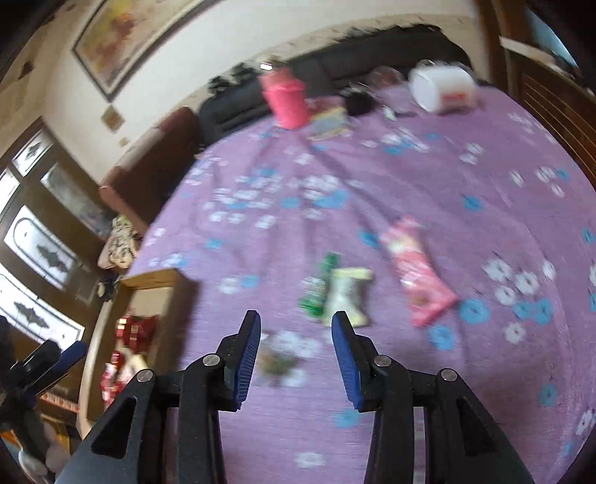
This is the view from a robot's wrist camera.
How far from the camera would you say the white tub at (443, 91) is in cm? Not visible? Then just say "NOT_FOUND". 24.5
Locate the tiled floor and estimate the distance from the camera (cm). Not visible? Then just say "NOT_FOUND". NOT_FOUND
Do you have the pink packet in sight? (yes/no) Yes.
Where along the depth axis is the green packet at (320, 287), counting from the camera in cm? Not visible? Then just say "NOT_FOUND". 21.2
